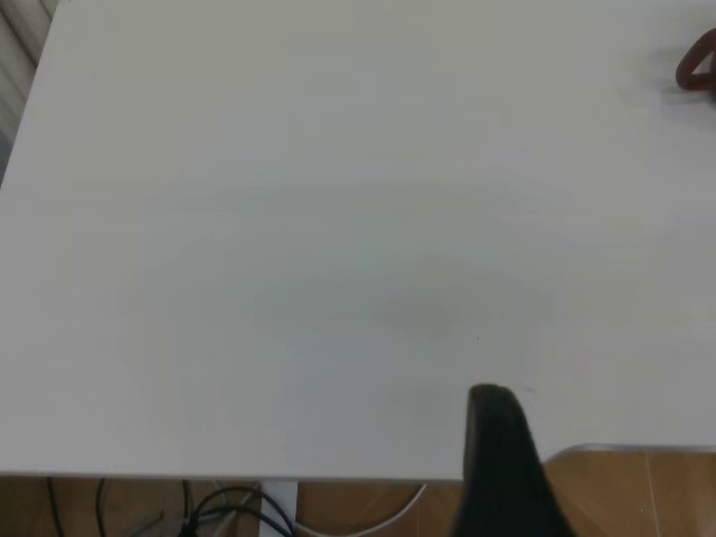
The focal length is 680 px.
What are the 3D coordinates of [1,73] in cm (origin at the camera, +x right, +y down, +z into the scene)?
(-32.8, -18.4, 62.4)

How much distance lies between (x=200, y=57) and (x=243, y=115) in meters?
0.077

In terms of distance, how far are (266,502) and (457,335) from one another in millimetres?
796

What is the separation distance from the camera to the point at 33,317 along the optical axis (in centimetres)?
49.9

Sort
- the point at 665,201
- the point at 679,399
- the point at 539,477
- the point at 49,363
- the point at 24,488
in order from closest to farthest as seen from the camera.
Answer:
the point at 539,477, the point at 679,399, the point at 49,363, the point at 665,201, the point at 24,488

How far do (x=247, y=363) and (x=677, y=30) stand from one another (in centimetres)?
45.7

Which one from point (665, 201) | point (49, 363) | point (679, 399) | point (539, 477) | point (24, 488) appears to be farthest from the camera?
point (24, 488)

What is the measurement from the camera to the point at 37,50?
2.187ft

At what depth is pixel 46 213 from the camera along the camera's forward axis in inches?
21.19

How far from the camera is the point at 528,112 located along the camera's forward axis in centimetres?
56.1

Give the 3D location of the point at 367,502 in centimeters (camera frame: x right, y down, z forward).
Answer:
(0.3, 38.1, 115.6)

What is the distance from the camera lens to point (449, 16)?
611mm

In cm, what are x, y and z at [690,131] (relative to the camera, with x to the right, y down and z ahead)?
(25.6, -11.4, 54.5)

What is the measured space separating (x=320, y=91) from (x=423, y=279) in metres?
0.196

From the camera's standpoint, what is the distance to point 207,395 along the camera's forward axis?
1.531ft

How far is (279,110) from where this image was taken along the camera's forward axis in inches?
22.60

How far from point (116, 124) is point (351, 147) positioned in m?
0.198

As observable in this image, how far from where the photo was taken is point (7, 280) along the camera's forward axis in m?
0.514

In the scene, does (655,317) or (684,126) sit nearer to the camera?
(655,317)

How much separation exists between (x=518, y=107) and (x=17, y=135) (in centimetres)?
41.6

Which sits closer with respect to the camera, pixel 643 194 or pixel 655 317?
pixel 655 317

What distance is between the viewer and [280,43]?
1.991ft

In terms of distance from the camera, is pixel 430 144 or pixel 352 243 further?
pixel 430 144
